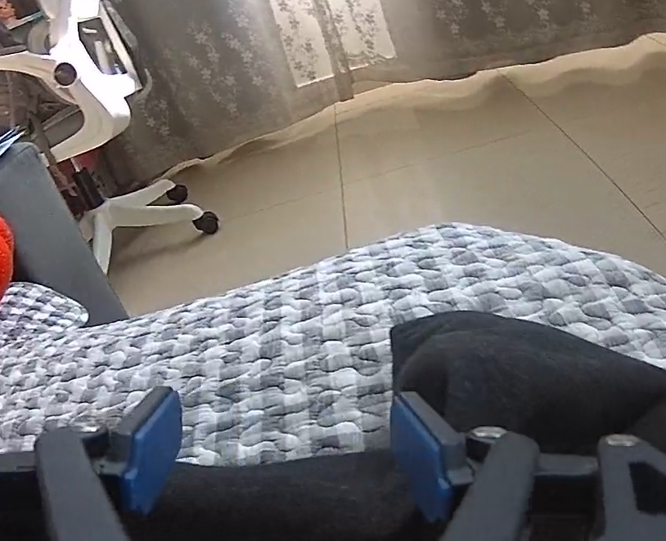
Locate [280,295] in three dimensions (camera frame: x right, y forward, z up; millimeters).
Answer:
(-43, 494, -20)

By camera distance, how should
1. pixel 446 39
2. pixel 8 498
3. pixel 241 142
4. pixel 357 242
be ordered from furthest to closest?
pixel 241 142, pixel 446 39, pixel 357 242, pixel 8 498

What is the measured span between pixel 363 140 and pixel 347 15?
0.439m

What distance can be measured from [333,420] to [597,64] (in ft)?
5.938

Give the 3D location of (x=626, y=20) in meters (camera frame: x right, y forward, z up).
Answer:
(0.991, 1.735, 0.818)

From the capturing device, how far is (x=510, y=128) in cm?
157.5

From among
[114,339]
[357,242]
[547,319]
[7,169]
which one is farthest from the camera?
[357,242]

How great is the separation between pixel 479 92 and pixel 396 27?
341mm

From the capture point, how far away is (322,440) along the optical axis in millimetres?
339

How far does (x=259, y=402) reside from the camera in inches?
15.21

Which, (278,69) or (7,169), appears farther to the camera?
(278,69)

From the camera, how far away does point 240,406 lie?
1.274 ft

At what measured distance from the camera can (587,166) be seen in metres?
1.292

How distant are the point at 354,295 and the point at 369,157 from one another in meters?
1.288

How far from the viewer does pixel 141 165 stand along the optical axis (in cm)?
204.1

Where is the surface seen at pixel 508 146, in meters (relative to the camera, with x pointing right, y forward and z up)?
(0.450, 1.489, 0.312)

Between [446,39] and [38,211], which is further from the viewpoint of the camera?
[446,39]

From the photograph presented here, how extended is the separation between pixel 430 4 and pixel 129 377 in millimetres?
1652

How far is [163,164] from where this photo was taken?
6.743 ft

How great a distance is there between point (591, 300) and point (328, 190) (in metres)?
1.248

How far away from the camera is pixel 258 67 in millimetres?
1903

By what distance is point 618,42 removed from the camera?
5.795ft

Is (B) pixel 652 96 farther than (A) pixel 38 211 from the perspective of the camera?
Yes
